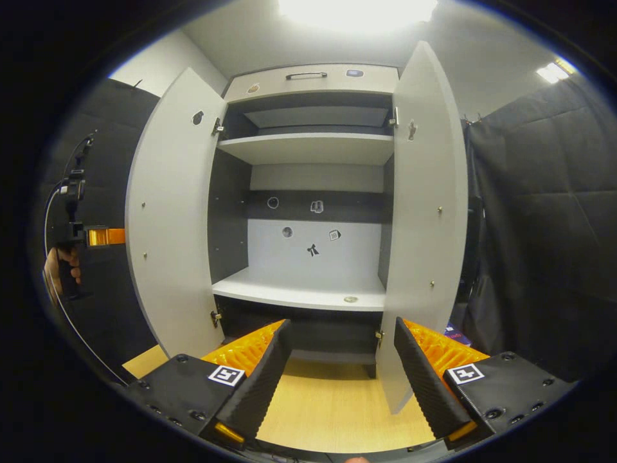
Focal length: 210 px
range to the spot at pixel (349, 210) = 0.698m.
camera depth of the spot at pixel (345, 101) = 0.457m.
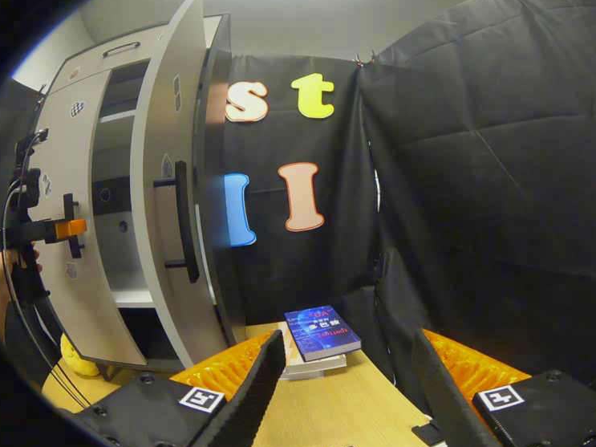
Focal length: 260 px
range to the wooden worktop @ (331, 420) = 0.424m.
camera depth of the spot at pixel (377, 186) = 1.028m.
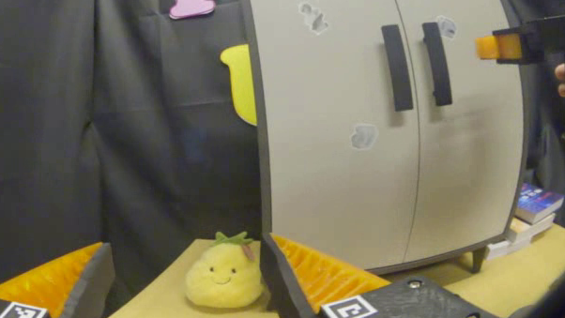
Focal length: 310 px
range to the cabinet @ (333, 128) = 0.500m.
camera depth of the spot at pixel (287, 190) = 0.529m.
